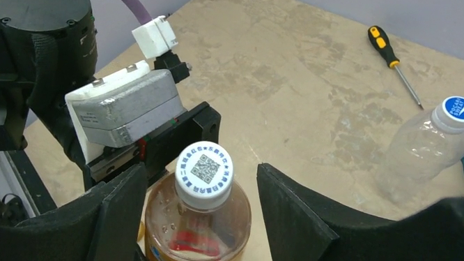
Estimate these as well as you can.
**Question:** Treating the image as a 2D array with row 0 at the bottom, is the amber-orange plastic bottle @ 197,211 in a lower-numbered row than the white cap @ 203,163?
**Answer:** Yes

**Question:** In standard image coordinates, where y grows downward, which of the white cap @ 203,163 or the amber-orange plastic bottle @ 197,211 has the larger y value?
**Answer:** The amber-orange plastic bottle

